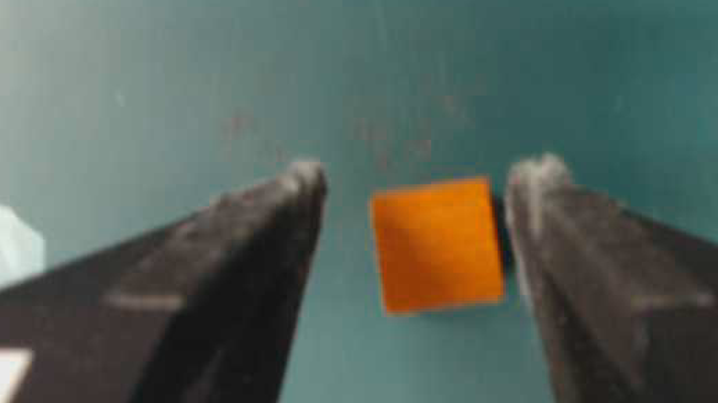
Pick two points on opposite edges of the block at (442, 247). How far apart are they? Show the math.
Actual size ~ 2.6 cm
Endpoints: (433, 183), (451, 308)
Apparent size = sqrt((451 - 433)**2 + (308 - 183)**2) = 126 px
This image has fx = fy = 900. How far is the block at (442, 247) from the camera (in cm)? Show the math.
Depth = focal length * actual size / apparent size = 900 * 2.6 / 126 = 18.6 cm
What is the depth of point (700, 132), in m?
0.208
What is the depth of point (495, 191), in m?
0.203
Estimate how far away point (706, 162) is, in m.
0.207
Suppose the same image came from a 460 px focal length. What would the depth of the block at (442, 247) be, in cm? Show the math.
Depth = focal length * actual size / apparent size = 460 * 2.6 / 126 = 9.5 cm
